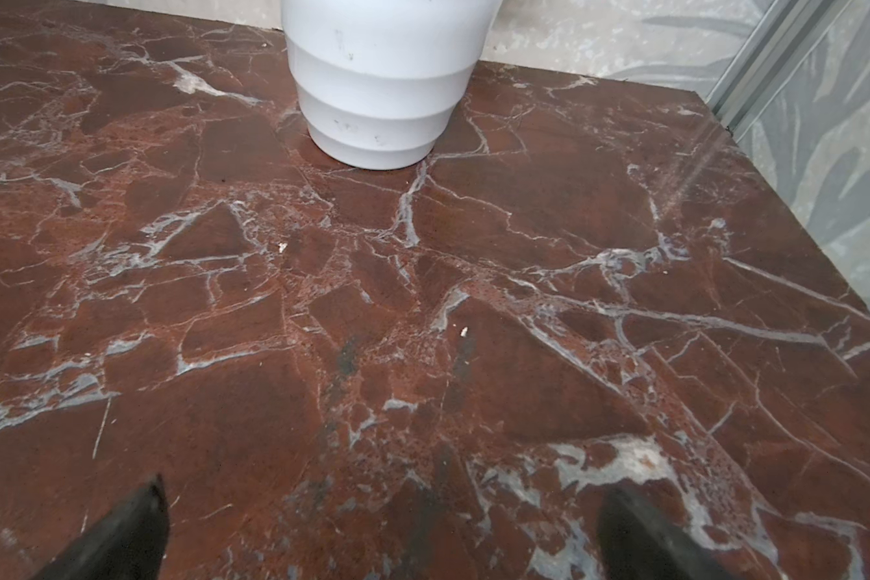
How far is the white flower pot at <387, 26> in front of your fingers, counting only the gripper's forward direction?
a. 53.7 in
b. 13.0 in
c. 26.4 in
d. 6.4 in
d

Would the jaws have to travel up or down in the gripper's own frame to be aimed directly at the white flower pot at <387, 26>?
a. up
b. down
a

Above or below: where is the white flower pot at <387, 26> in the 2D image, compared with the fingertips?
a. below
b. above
b

